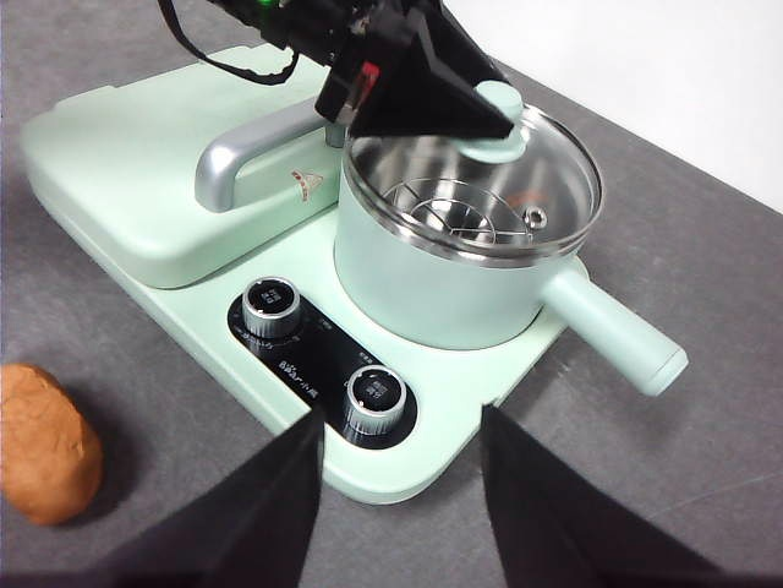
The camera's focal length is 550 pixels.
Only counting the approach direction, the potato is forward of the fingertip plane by 12.5 centimetres.
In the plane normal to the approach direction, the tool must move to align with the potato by 17.5 centimetres to the left and 10.4 centimetres down.
